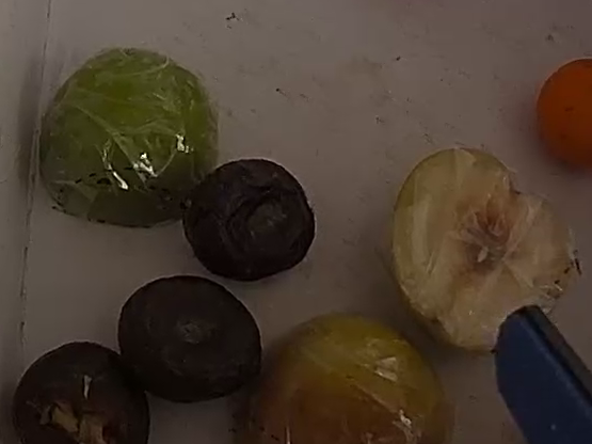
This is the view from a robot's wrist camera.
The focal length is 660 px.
If a sheet slid horizontally across the camera's lens and covered the green fruit at (129, 128) before the yellow-green fruit at (349, 412), which side did it come in from, left or right?
Answer: left
If the camera image is displayed rotated a half-turn, which side, left or right, would the yellow-green fruit at (349, 412) be on relative to the green fruit at (129, 128)?
Answer: left
